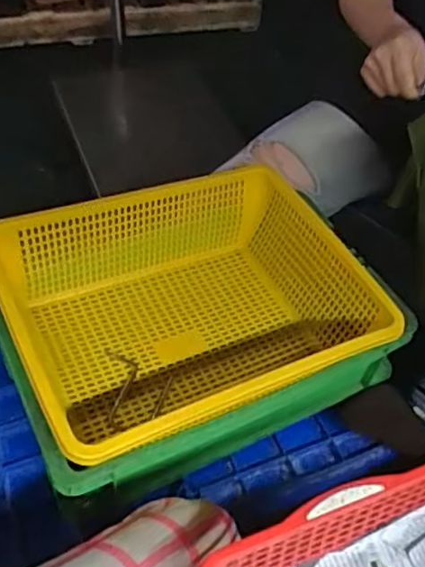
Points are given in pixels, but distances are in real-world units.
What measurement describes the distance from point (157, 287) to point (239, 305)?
0.111 m

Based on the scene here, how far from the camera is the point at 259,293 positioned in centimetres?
81.8

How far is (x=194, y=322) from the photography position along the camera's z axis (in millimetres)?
788

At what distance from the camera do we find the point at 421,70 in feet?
2.269

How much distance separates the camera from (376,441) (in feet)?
2.492

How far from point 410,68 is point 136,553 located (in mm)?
555

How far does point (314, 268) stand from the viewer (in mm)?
778

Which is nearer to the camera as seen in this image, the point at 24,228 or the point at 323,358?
the point at 323,358

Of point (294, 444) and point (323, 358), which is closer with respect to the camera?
point (323, 358)

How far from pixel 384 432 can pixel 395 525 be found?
0.730ft

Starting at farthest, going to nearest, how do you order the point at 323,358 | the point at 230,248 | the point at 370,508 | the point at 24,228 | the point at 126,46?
the point at 126,46 > the point at 230,248 > the point at 24,228 > the point at 323,358 > the point at 370,508

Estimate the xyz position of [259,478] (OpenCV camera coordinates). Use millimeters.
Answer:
(55, 225, 720)

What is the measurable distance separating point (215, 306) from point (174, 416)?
0.935 feet

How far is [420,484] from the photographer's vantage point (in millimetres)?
510

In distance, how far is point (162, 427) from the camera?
1.782 feet

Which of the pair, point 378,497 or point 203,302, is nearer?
point 378,497

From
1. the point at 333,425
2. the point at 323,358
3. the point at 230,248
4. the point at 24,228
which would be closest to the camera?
the point at 323,358

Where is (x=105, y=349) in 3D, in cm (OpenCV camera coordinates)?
(-12.6, 7.8, 73.3)

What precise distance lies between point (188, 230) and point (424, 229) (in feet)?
1.011

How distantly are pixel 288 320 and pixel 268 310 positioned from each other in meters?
0.030

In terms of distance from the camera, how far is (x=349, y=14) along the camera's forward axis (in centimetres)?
87.9

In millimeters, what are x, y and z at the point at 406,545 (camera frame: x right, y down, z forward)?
(169, 228, 543)

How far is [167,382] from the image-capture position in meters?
0.718
